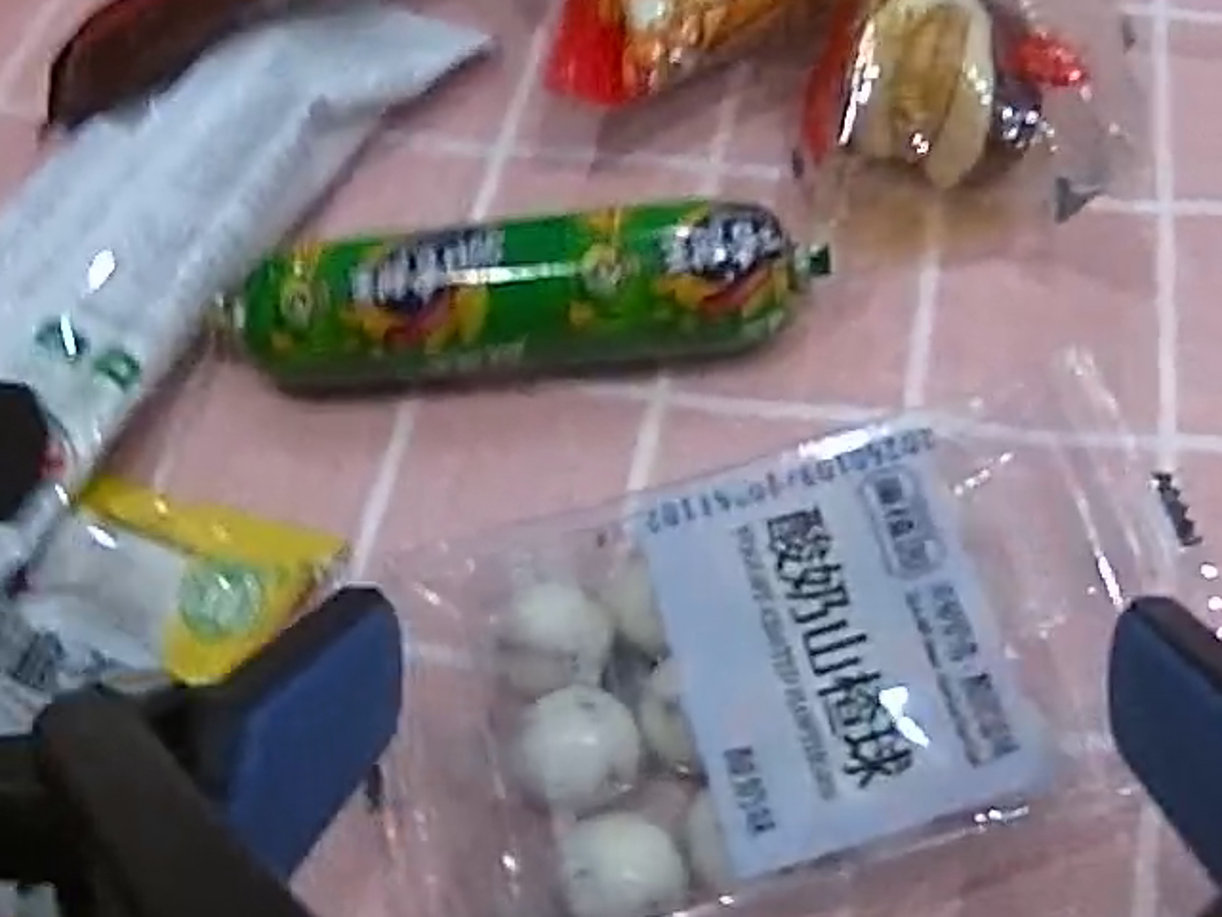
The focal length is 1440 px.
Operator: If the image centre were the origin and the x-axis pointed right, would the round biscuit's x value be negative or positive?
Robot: Positive.
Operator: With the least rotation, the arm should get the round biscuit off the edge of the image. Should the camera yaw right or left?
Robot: Left.
